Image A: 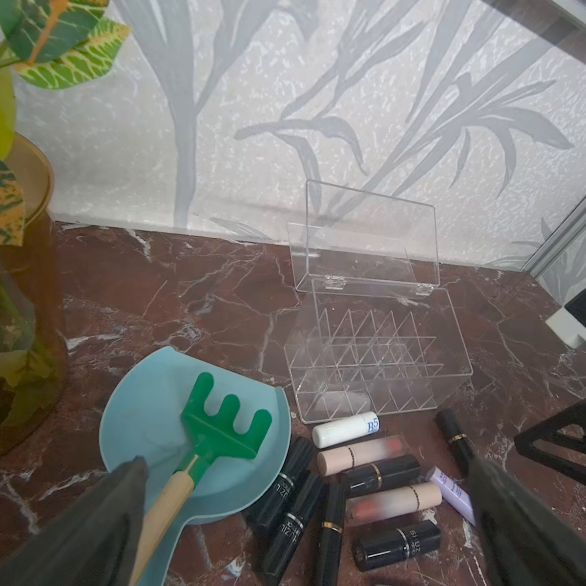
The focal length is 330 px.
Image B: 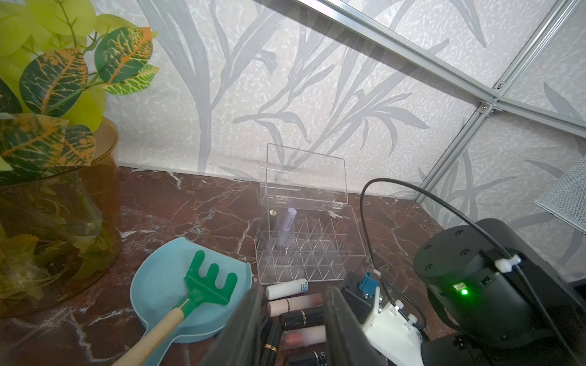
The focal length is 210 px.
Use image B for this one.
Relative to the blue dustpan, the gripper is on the right.
